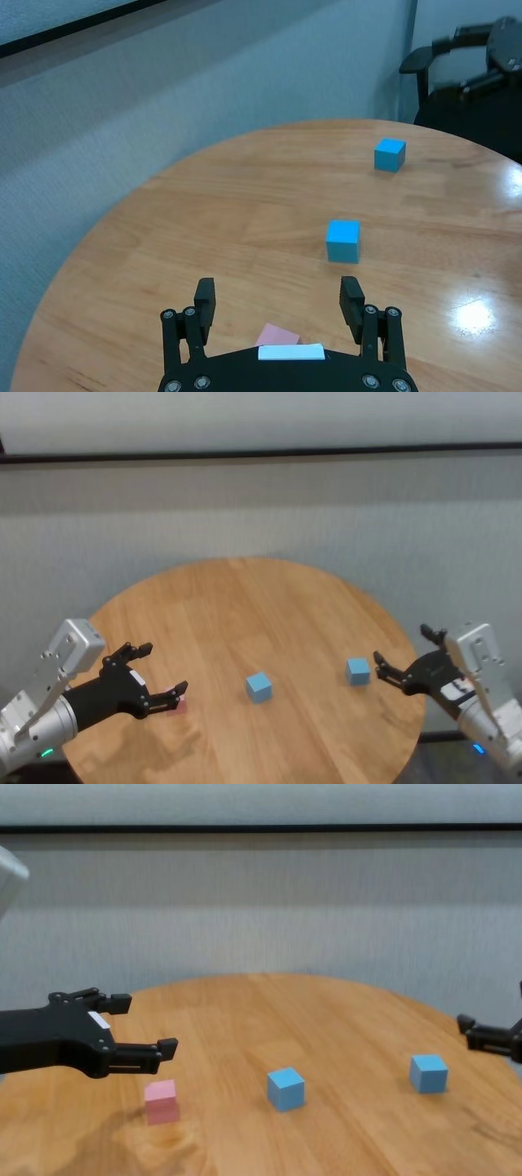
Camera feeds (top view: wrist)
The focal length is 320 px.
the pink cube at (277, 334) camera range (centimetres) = 24.9
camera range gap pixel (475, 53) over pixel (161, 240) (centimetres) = 71.1
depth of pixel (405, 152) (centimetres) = 41.6
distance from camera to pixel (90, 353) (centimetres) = 31.1
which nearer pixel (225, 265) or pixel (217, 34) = pixel (225, 265)
